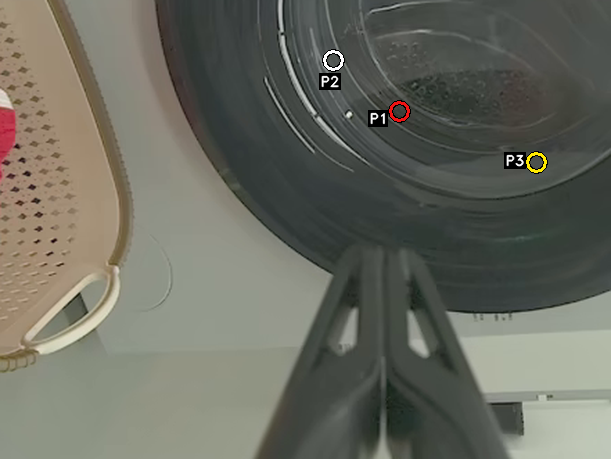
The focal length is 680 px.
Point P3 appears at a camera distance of 20 inches.
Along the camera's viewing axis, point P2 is 21 inches out.
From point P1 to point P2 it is 3 inches.
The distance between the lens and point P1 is 21 inches.
